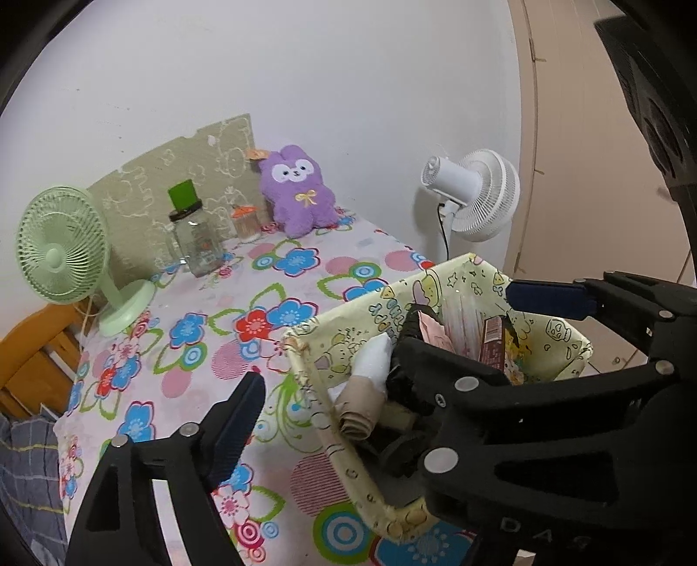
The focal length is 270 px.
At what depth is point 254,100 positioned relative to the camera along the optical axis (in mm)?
439

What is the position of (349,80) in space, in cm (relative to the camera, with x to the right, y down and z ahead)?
(-0.5, -56.2, 49.9)

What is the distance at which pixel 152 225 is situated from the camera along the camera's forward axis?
0.476 m

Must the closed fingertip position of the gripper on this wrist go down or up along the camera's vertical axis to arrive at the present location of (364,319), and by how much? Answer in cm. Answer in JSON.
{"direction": "up", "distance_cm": 2.2}

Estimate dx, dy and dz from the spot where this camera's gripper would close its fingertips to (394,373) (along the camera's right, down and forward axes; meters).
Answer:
(0.029, 0.011, 0.041)

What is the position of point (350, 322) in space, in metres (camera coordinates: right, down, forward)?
(0.000, 0.015, 0.211)

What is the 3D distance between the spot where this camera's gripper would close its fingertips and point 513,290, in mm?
105

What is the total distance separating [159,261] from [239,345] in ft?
1.354

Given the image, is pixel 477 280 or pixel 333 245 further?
pixel 333 245

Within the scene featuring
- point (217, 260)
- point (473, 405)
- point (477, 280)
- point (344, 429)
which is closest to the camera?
point (473, 405)

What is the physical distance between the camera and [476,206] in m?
0.642

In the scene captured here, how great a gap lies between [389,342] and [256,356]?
0.580ft

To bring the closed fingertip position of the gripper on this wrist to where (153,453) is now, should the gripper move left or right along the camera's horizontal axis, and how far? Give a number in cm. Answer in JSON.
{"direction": "left", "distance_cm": 6.3}

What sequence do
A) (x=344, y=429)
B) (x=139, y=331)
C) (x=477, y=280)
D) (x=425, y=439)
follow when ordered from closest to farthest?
(x=344, y=429)
(x=425, y=439)
(x=477, y=280)
(x=139, y=331)

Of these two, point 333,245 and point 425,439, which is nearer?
point 425,439

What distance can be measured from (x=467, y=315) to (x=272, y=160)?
51.4 cm

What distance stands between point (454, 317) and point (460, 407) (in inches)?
6.64

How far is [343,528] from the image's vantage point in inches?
6.22

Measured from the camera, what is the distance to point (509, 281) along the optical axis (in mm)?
205

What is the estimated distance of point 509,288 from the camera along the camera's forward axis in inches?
5.45

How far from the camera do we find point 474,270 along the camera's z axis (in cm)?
23.6

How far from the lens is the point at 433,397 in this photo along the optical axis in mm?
83

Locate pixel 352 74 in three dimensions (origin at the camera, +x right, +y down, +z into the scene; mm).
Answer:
(4, -580, 492)

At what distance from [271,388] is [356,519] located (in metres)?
0.163

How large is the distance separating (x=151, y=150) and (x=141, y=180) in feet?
0.232

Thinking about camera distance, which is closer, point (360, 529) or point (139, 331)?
point (360, 529)

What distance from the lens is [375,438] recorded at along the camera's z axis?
0.593ft
